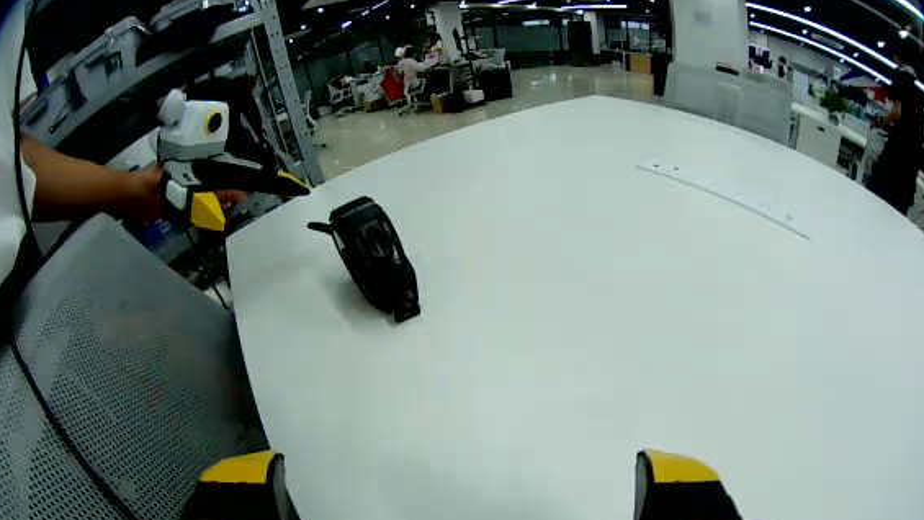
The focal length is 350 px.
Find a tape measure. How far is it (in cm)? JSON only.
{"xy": [376, 259], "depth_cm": 26.9}
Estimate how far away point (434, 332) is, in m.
0.270
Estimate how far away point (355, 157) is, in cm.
327.5
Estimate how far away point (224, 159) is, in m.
0.300
